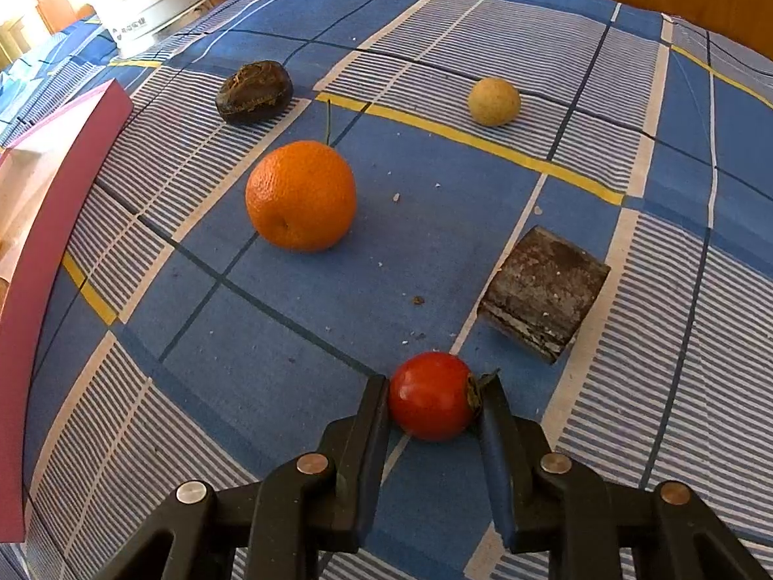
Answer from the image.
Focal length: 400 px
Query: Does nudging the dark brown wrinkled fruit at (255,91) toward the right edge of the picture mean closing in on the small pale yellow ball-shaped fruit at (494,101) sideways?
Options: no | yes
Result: yes
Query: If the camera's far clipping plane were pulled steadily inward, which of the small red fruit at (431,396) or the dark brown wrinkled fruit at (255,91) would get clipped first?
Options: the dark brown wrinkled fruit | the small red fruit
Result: the dark brown wrinkled fruit
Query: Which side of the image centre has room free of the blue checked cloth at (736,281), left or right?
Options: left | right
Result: left
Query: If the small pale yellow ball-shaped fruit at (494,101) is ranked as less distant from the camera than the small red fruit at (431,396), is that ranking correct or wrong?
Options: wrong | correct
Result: wrong
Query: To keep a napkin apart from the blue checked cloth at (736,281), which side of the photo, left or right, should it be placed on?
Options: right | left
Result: left
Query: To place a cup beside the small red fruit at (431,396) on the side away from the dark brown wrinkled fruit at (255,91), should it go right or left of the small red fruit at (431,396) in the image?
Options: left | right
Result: right
